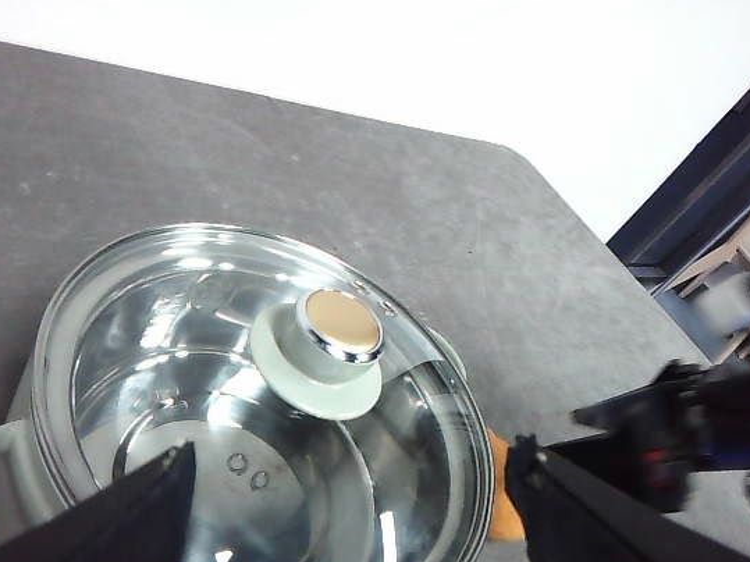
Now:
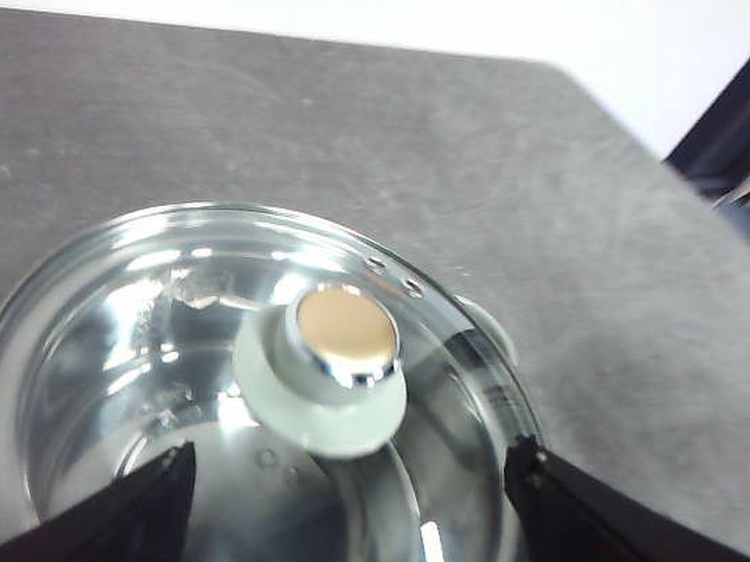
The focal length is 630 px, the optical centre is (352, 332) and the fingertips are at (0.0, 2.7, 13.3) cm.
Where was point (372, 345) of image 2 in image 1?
[361, 336]
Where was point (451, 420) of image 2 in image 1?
[407, 427]
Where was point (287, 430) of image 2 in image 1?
[289, 394]
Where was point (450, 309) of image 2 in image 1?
[415, 332]
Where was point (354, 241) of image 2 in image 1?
[341, 270]
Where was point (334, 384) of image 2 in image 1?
[330, 359]
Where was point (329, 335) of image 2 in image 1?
[329, 324]
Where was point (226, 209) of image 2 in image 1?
[247, 233]
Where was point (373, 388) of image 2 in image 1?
[358, 368]
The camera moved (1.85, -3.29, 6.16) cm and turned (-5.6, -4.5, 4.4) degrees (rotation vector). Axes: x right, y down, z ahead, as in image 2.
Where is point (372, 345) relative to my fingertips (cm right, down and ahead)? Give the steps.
Match in image 1: (361, 336)
Lens distortion: small
Corrected for the turn = (361, 336) rotated by (5.6, 4.5, -4.4) degrees = (409, 272)
Shift in y = 272 − 345 = -73 px
Pixels from centre = 272 − 332 = -60 px
Depth = (focal length × move down − pixels from centre × move ahead) ÷ shift = (630 × (-3.29) − (-60) × 6.16) ÷ (-73) = (-2072.7 − (-369.6)) ÷ (-73) = -1703.1 ÷ (-73) = 23.3 cm
Right of the camera = (x − centre x) × depth ÷ focal length = (372 − 352) × 23.3 ÷ 630 = 0.7 cm
Down from the camera = (y − centre y) × depth ÷ focal length = (345 − 332) × 23.3 ÷ 630 = 0.5 cm
Offset = (right, down, depth) − fingertips = (0.7, 0.5, 23.3) − (0.0, 2.7, 13.3) = (0.7, -2.2, 10.0) cm
Between the fingers? no
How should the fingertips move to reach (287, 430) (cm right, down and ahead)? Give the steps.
Match in image 1: (289, 394)
Lens distortion: small
Corrected for the turn = (289, 394) rotated by (5.6, 4.5, -4.4) degrees = (341, 335)
Shift in y = 335 − 430 = -95 px
Pixels from centre = 335 − 332 = 3 px
Depth = (focal length × move down − pixels from centre × move ahead) ÷ shift = (630 × (-3.29) − 3 × 6.16) ÷ (-95) = (-2072.7 − 18.48) ÷ (-95) = -2091.18 ÷ (-95) = 22.0 cm
Right of the camera = (x − centre x) × depth ÷ focal length = (287 − 352) × 22.0 ÷ 630 = -2.3 cm
Down from the camera = (y − centre y) × depth ÷ focal length = (430 − 332) × 22.0 ÷ 630 = 3.4 cm
Offset = (right, down, depth) − fingertips = (-2.3, 3.4, 22.0) − (0.0, 2.7, 13.3) = (-2.3, 0.7, 8.7) cm
Between the fingers? no
